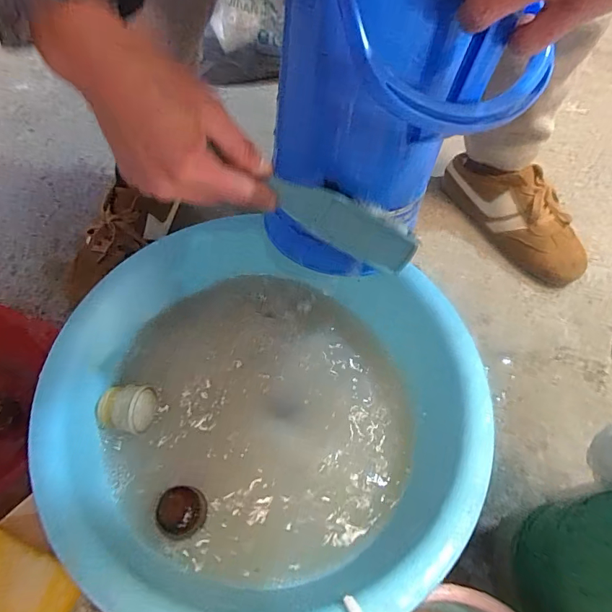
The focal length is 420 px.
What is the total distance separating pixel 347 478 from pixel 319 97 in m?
0.33

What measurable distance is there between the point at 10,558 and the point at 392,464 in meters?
0.34

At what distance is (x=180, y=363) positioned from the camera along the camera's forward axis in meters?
0.42

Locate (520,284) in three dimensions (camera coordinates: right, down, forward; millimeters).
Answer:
(302, -30, 587)

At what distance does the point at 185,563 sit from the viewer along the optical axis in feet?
1.10

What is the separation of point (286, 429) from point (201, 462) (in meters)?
0.08

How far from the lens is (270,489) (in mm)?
379

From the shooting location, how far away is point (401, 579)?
28.8cm

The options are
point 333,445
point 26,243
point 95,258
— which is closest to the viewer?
point 333,445

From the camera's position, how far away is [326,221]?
1.082 feet

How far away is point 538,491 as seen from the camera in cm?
43.8

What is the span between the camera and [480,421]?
1.145 ft

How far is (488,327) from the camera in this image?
21.56 inches

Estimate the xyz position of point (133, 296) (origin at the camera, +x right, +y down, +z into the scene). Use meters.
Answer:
(-0.171, -0.010, 0.409)

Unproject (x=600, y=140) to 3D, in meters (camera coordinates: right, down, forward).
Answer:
(0.560, -0.315, 0.791)

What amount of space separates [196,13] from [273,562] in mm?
531

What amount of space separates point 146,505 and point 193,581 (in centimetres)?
7.2

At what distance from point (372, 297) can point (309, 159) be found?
0.17m

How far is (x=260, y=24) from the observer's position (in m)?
0.73

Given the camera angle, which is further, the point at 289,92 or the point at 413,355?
the point at 413,355

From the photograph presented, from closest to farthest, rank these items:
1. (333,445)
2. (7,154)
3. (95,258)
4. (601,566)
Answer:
(601,566), (333,445), (95,258), (7,154)

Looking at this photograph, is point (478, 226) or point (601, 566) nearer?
point (601, 566)

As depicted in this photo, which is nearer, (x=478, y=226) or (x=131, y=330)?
(x=131, y=330)
